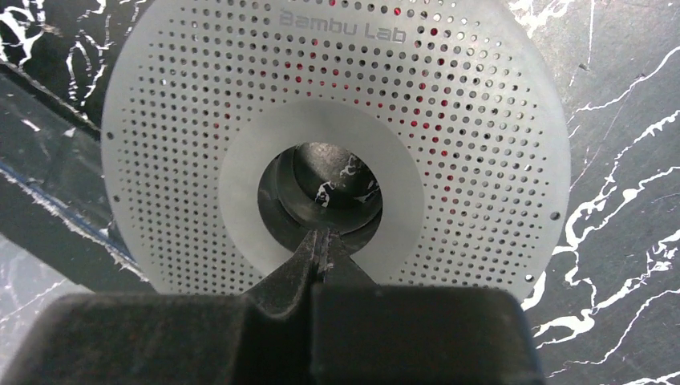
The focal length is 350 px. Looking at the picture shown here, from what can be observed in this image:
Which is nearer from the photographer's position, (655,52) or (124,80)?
(124,80)

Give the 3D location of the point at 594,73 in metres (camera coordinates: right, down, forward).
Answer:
(0.130, -0.063, 0.176)

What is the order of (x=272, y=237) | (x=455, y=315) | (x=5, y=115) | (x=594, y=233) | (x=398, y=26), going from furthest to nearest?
(x=5, y=115) > (x=594, y=233) > (x=272, y=237) > (x=398, y=26) > (x=455, y=315)

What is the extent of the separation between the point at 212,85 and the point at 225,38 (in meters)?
0.018

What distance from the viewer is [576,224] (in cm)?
20.5

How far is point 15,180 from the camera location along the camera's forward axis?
246 millimetres

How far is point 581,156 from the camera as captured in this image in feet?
0.625

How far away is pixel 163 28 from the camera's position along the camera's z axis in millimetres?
130

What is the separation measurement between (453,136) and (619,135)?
0.397 ft

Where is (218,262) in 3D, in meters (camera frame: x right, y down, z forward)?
(-0.058, 0.032, 0.165)

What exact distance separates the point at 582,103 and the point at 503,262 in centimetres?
10.3

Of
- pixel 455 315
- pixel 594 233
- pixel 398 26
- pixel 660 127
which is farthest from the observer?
pixel 594 233

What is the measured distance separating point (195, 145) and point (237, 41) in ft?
0.153

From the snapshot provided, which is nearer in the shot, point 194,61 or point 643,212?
point 194,61

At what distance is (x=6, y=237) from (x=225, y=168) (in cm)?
24.4

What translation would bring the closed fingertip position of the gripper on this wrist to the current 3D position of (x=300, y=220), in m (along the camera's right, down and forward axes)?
(-0.013, -0.005, 0.031)

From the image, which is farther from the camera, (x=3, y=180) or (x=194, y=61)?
(x=3, y=180)

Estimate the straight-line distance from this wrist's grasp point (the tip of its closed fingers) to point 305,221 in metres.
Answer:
0.036

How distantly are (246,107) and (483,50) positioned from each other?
0.089 m

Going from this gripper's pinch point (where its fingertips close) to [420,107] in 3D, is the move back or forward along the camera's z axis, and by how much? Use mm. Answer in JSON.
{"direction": "back", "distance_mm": 21}

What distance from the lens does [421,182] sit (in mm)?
138

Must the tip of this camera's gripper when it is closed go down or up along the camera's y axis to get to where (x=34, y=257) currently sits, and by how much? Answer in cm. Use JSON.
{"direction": "down", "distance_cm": 3.1}

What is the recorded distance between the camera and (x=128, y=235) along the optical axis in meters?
0.165

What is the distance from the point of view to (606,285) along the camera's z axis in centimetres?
21.6

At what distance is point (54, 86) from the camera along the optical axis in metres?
0.217

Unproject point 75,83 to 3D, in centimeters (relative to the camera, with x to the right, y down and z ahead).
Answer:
(-16.5, -7.0, 21.4)

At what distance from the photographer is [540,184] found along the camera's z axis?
0.133 meters
